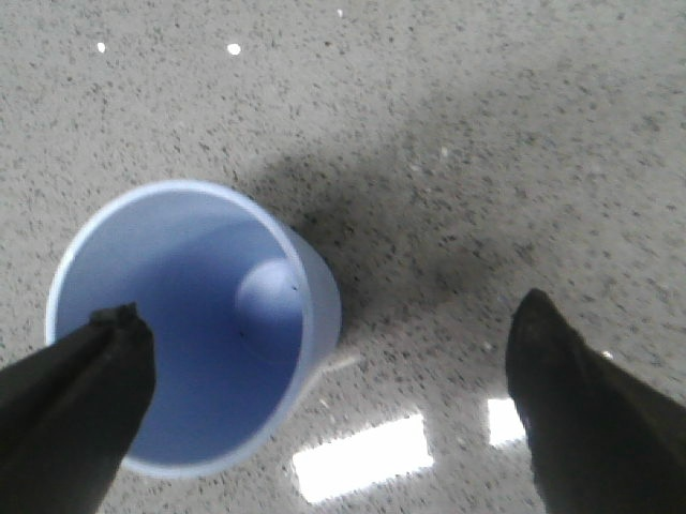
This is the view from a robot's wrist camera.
Find the depth of the blue cup at pixel (194,327). Spell it out.
Answer:
twenty-one centimetres
Not the pixel distance, the real one: how far is the blue cup at pixel (194,327) from the spot at pixel (662,454)? Spell it out.
Answer:
eighteen centimetres
Depth of the spot at pixel (662,454) from the viewer? Spell it out.
Answer:
six centimetres
Camera-wise, the spot at pixel (392,381) or the spot at pixel (124,348), which is closer?
Answer:
the spot at pixel (124,348)
Report the point-to-point distance between the spot at pixel (488,494) and the spot at pixel (392,381). Spell it out.
Answer:
six centimetres
In this photo, does the spot at pixel (195,362) lie less than 50 centimetres from the point the shot was taken from?
Answer:
yes
How much distance separates the camera from the spot at pixel (657,203)? Spell it out.
Answer:
twenty-two centimetres
